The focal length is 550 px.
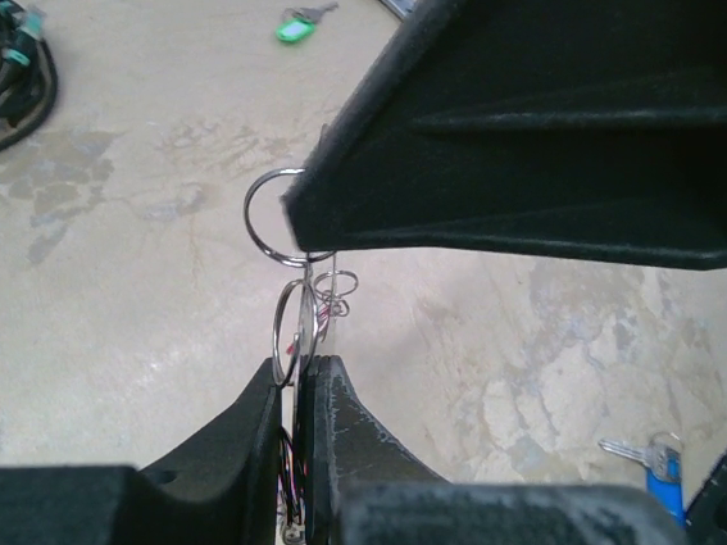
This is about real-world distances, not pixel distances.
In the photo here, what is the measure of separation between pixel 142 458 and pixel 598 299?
0.329m

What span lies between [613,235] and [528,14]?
0.038 m

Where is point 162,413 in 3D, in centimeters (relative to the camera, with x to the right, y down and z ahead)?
(-11.2, 7.8, 30.0)

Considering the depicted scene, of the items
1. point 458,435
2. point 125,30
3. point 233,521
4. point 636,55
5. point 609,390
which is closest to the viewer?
point 233,521

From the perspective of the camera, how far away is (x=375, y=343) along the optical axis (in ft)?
1.162

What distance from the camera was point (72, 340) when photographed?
30.8cm

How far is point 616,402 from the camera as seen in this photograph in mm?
375

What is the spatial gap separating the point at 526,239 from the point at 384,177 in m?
0.028

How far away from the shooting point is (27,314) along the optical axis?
1.014 ft

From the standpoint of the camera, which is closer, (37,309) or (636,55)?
(636,55)

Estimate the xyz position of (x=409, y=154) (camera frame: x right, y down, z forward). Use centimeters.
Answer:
(0.8, -2.1, 9.8)

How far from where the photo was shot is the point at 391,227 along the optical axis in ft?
0.353

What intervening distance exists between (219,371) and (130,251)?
0.100 metres

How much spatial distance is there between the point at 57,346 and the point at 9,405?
1.53 inches

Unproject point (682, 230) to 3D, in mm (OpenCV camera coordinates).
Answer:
(51, -7, 90)

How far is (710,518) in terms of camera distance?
1.132 feet

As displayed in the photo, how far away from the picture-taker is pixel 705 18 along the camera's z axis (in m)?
0.079

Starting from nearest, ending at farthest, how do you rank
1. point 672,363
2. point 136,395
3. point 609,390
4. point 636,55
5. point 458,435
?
point 636,55
point 136,395
point 458,435
point 609,390
point 672,363

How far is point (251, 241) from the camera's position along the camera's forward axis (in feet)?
1.213

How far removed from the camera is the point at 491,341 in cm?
37.6

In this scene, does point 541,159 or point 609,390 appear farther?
point 609,390

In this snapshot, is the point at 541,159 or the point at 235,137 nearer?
the point at 541,159

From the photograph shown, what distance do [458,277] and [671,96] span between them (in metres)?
0.319
